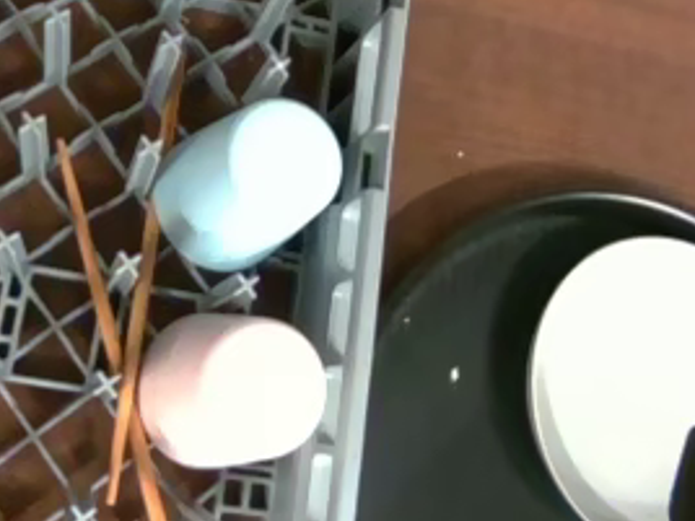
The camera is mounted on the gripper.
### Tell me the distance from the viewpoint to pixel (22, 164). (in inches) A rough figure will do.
17

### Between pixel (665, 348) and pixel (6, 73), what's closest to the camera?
pixel (6, 73)

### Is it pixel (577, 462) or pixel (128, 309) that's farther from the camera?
pixel (577, 462)

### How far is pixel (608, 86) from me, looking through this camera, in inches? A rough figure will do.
23

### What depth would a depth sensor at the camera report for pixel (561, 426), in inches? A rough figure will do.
20

